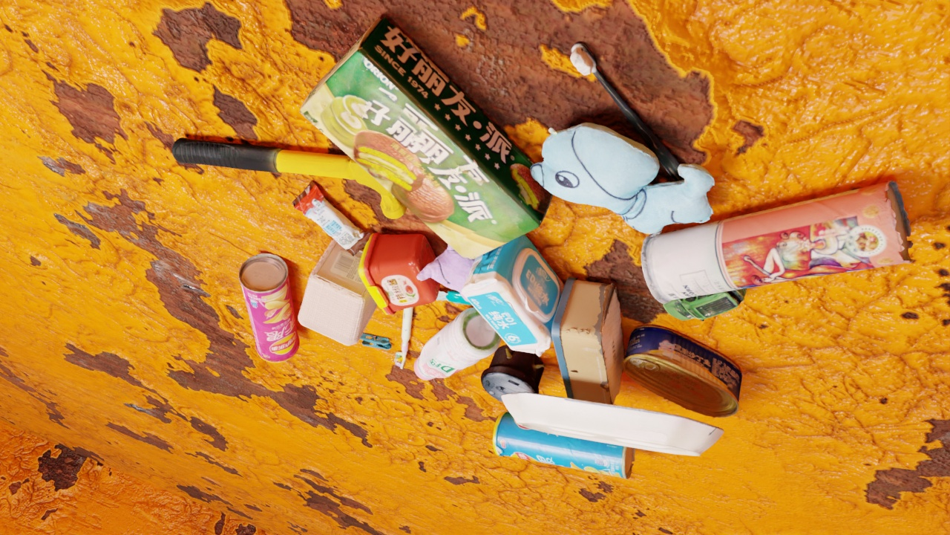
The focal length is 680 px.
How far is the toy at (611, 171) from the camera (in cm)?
62.3
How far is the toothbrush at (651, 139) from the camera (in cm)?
59.5
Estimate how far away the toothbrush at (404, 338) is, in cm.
101.2
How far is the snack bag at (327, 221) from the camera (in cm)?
84.9
